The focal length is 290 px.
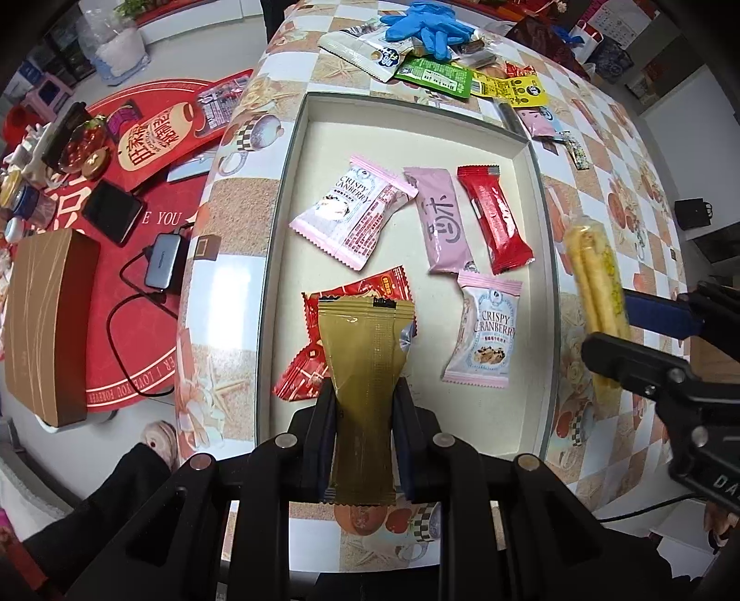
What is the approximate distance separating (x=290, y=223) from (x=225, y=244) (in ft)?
0.17

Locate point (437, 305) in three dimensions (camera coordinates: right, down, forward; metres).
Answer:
(0.053, -0.007, 0.201)

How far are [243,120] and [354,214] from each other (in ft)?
0.51

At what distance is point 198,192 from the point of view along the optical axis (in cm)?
30.9

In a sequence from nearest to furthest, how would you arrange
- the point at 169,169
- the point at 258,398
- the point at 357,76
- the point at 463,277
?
the point at 258,398 < the point at 463,277 < the point at 357,76 < the point at 169,169

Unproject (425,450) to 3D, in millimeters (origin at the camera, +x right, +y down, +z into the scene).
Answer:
(18, 40, 77)

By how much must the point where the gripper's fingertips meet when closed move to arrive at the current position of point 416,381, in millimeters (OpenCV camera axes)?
(37, 12, 63)

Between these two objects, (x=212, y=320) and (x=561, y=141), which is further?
(x=561, y=141)

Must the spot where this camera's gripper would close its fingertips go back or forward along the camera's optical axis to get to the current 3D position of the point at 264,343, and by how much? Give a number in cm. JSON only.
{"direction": "forward", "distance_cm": 3.4}

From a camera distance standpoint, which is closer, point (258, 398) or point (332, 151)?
point (258, 398)

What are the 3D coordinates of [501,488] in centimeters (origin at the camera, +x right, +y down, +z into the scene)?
(3.9, 4.9, 6.3)

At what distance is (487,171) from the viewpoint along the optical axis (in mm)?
202

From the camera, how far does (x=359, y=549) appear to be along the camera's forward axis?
0.17 metres

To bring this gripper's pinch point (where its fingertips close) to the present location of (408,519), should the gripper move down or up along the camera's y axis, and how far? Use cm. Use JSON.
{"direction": "down", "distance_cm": 12.9}

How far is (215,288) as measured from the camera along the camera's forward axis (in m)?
0.18

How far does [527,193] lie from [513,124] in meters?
0.10

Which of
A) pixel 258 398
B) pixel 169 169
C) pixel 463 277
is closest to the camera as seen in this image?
pixel 258 398

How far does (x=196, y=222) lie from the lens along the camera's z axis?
7.67 inches

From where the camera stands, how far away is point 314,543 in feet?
0.57

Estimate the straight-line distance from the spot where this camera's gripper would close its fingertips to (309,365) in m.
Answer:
0.04

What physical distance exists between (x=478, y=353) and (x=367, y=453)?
115 mm

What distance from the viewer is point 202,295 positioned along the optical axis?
182 millimetres

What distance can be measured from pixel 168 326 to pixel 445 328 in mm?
310

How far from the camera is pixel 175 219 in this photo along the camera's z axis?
30.1 cm

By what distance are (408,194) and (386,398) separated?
5.98 inches

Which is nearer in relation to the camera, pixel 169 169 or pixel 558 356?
pixel 558 356

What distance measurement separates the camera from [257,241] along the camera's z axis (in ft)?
0.62
